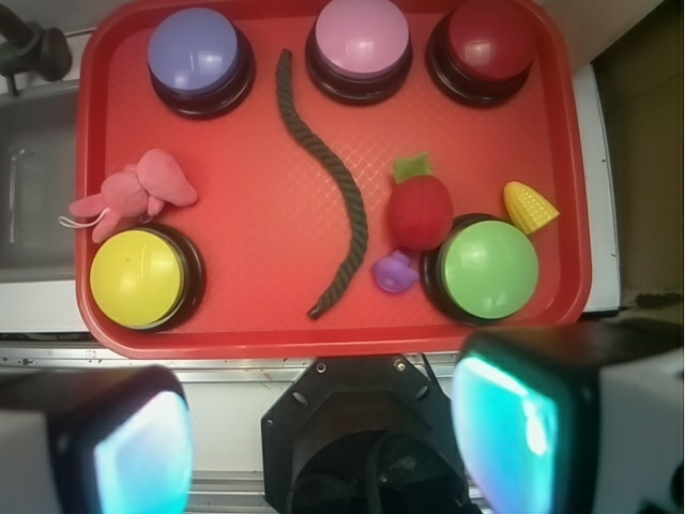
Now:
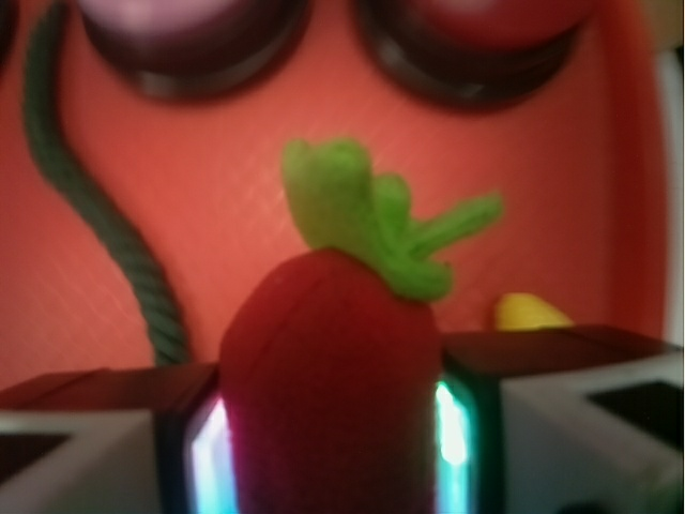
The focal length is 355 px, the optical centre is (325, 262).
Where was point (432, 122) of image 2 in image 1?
[466, 112]
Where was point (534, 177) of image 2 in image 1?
[512, 136]
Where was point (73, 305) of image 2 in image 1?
[304, 195]
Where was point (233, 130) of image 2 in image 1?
[379, 115]
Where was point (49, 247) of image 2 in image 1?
[291, 168]
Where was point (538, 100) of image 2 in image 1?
[513, 102]
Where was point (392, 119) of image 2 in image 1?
[448, 111]
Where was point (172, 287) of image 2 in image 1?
[353, 185]
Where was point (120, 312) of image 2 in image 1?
[328, 198]
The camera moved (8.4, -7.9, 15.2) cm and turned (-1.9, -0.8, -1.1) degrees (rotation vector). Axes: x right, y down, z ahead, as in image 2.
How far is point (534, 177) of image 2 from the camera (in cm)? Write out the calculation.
Match in image 1: (512, 136)
Lens distortion: too large to triangulate
Estimated depth ≈ 13.0 cm
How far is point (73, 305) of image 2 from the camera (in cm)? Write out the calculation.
Match in image 1: (304, 195)
Lens distortion: too large to triangulate
Estimated depth ≈ 12.9 cm
